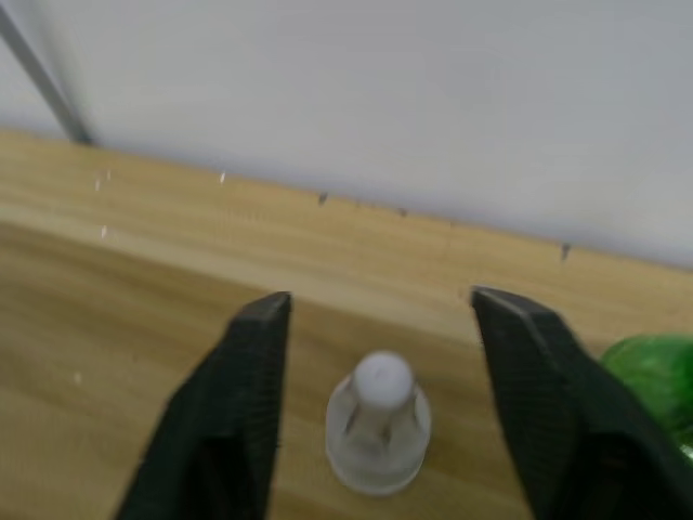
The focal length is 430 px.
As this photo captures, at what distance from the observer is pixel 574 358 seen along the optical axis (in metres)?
0.07

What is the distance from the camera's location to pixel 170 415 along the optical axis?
0.209 ft

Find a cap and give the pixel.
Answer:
[378, 437]

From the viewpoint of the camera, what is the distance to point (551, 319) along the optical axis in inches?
3.06

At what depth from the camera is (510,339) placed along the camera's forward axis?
0.08 metres

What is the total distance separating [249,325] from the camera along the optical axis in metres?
0.08

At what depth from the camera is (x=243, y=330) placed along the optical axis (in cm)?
7.7

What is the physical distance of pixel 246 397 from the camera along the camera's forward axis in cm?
6.5
